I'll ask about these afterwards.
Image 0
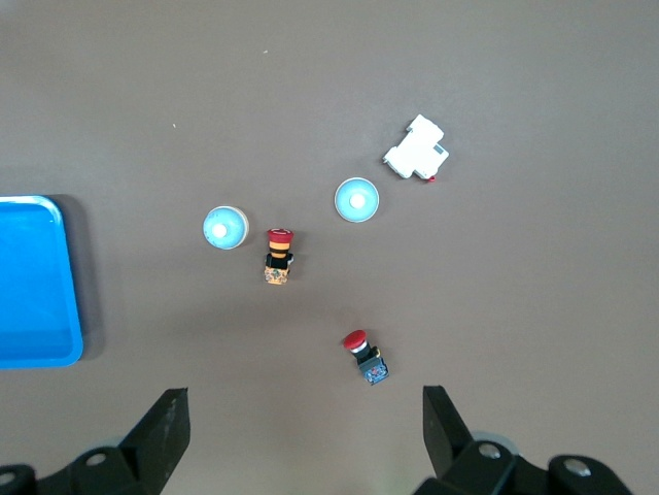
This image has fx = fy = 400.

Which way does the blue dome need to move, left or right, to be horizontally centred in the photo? right
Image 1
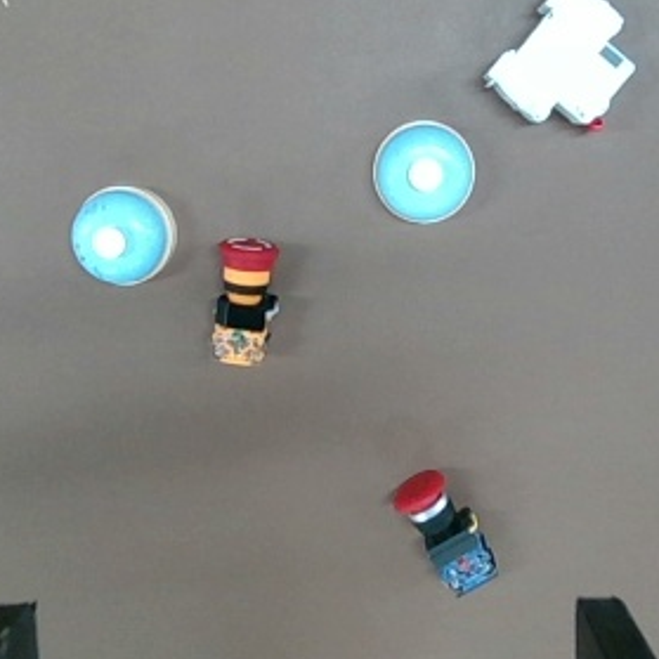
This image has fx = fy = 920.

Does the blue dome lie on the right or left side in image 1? left
